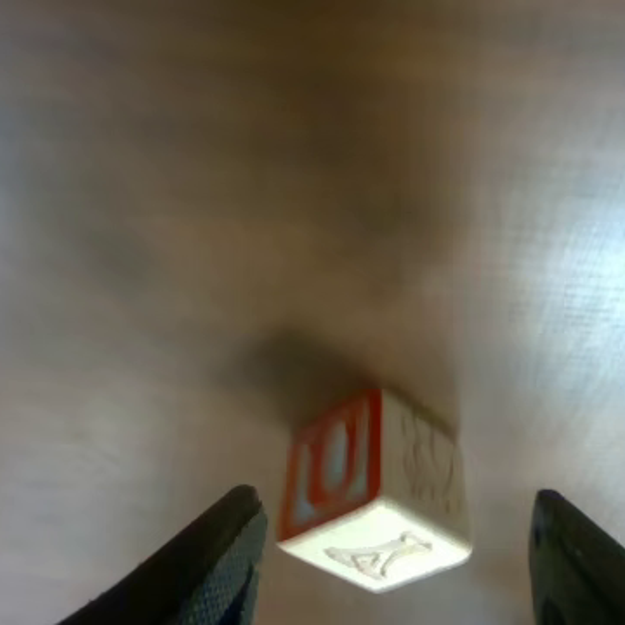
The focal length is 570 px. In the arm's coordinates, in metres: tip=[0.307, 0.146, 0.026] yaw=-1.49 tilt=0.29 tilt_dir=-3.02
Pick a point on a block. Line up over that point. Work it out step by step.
Block: at (372, 523)
Going straight down, the gripper lands at: (391, 466)
Error right in the picture: about -0.004 m
Error up in the picture: about -0.010 m
Picture right, in the arm's axes = (cos(yaw), sin(yaw)) = (cos(-1.49), sin(-1.49)) = (0.081, -0.997)
Picture up, in the arm's axes = (-sin(yaw), cos(yaw)) = (0.997, 0.081)
Move = error right * picture right + error up * picture up = -0.004 * (0.081, -0.997) + (-0.010) * (0.997, 0.081) = (-0.010, 0.003) m
Goal = tip + move = (0.307, 0.146) + (-0.010, 0.003) = (0.297, 0.149) m
Length of the move = sqrt((-0.010)^2 + 0.003^2) = 0.010 m
Lined up to begin with (within 0.02 m)? 0.010 < 0.02, so yes
